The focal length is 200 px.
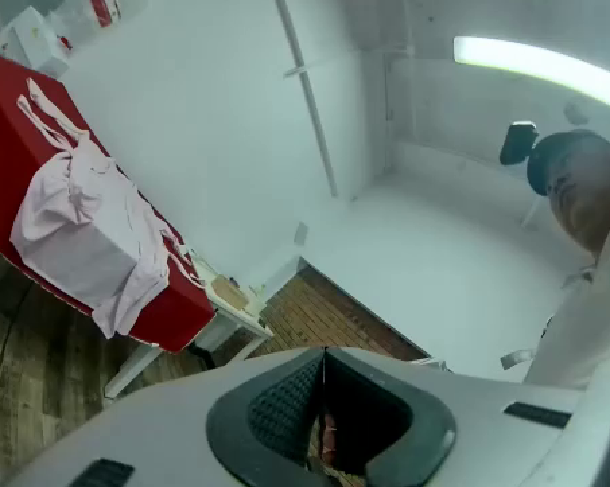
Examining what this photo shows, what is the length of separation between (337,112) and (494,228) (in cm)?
187.8

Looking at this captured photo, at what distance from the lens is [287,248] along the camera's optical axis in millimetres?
2018

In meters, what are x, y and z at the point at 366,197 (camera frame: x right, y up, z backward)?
(0.723, 0.553, -2.294)

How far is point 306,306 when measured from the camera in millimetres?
1780

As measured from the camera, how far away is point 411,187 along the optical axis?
7.275 ft

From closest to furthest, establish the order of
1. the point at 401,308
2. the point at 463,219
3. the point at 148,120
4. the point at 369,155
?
the point at 148,120, the point at 401,308, the point at 463,219, the point at 369,155

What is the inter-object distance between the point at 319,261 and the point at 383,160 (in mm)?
1508

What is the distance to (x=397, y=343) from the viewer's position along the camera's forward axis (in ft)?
4.385

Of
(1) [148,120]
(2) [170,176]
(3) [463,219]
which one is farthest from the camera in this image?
(3) [463,219]

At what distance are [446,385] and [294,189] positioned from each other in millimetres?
1805

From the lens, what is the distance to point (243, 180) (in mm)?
1451

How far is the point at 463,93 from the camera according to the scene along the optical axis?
126.1 cm

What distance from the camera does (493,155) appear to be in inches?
54.58

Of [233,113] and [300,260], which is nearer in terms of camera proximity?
[233,113]

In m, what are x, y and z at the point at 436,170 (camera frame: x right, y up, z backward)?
(1.496, 0.858, -1.992)

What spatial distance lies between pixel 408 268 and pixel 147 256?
1.719 meters

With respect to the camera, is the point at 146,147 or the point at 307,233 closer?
the point at 146,147

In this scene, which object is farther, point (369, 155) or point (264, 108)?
point (369, 155)

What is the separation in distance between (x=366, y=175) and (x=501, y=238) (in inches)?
62.31

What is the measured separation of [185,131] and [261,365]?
1402 mm

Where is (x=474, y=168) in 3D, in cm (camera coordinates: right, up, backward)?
(171.6, 78.6, -162.1)

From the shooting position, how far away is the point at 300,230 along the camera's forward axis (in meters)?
1.981

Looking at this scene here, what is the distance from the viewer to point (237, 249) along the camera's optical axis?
1687 mm
